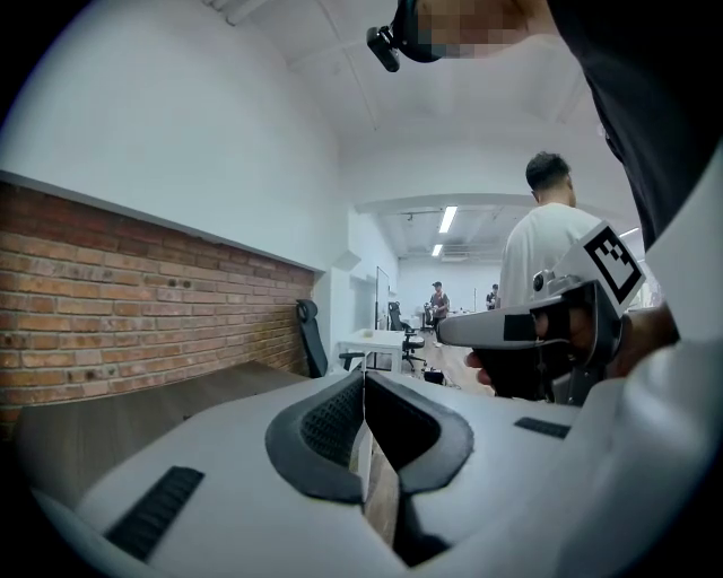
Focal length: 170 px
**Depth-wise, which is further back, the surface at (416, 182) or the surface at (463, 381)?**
The surface at (463, 381)

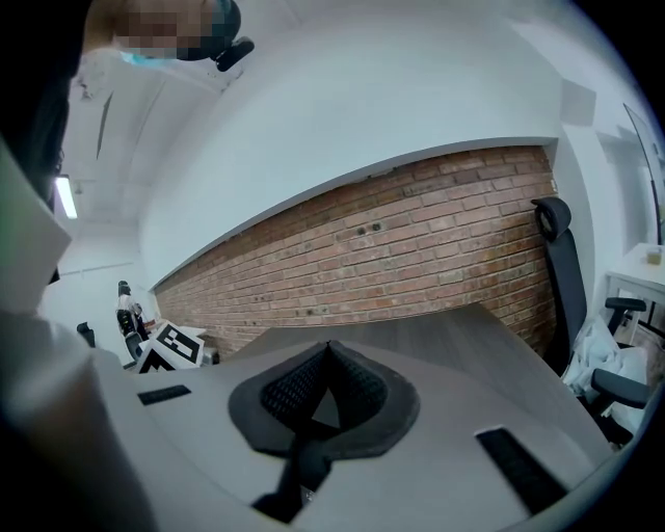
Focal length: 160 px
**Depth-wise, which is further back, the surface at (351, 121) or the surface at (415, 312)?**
The surface at (415, 312)

